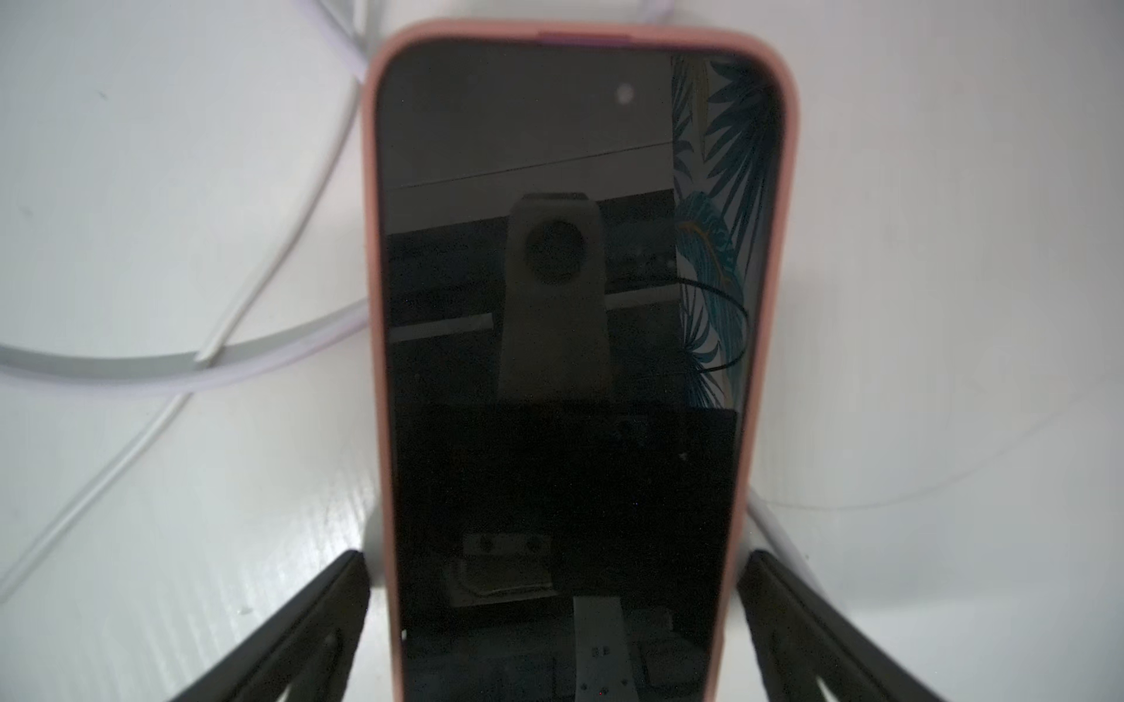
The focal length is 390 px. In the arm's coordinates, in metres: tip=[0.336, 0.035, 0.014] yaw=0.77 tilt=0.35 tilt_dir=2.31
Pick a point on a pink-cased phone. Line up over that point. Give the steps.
Pink-cased phone: pixel (646, 37)
Going straight down, the gripper lands at: (556, 571)
Offset right in the image: about 0.016 m
Offset up in the image: about 0.106 m
Image right, in the arm's axes = (cos(yaw), sin(yaw)) = (cos(0.77), sin(0.77)) = (0.718, 0.696)
Image up, in the arm's axes = (-sin(yaw), cos(yaw)) = (-0.696, 0.718)
Move = offset right * image right + offset up * image up = 0.016 * (0.718, 0.696) + 0.106 * (-0.696, 0.718) = (-0.062, 0.087) m
Goal = tip + move = (0.336, 0.035) + (-0.062, 0.087) = (0.274, 0.122) m
Length of the move = sqrt((-0.062)^2 + 0.087^2) = 0.107 m
Lined up before the move (within 0.02 m)? 0.107 >= 0.02, so no
